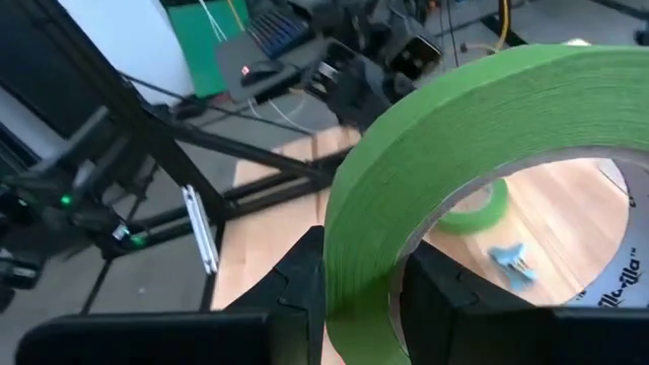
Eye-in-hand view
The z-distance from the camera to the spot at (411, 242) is 79 millimeters.
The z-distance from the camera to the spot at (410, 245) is 80 millimeters.
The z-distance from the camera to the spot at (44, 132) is 2155 millimeters.
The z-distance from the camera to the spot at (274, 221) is 593 millimeters.
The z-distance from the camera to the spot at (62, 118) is 2321 millimeters.
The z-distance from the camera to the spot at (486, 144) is 68 millimeters.
